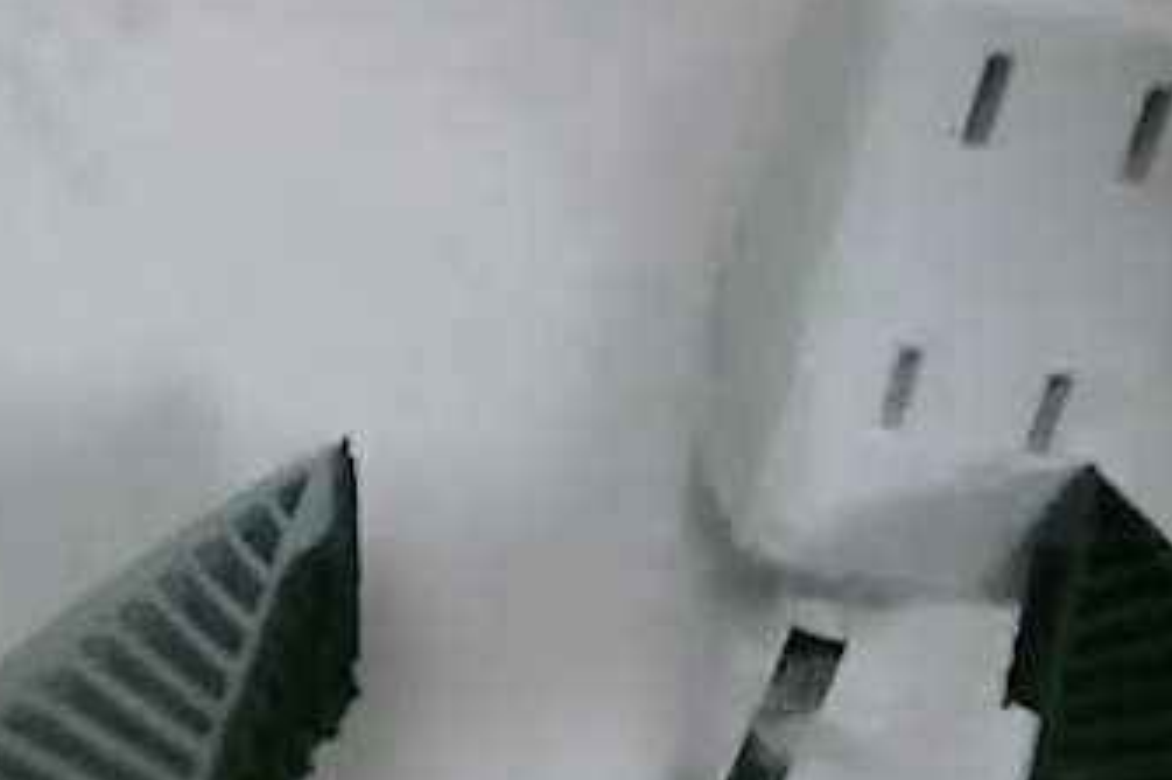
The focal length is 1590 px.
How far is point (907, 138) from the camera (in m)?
0.12
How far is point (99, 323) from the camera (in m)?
0.14
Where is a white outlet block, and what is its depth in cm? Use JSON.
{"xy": [946, 295], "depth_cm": 12.3}
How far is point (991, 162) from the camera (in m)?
0.12
